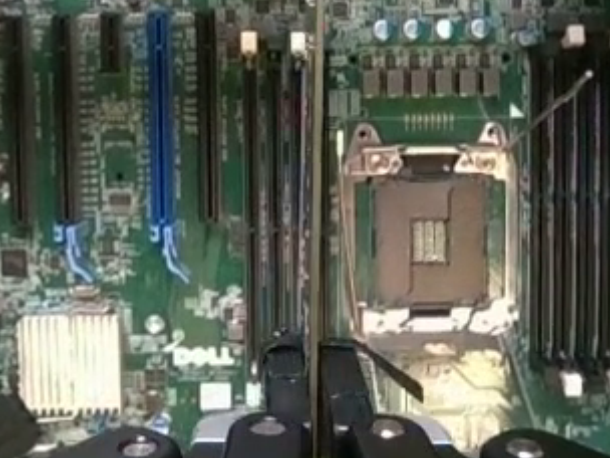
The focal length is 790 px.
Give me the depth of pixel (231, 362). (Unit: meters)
0.355 meters.
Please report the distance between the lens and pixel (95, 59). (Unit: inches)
13.0 inches.
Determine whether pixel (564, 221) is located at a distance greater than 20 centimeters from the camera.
Yes.
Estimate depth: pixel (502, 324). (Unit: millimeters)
359 millimeters.
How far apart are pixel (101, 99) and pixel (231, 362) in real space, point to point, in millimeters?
129 millimeters.
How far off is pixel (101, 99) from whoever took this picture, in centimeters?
33.4 centimeters.
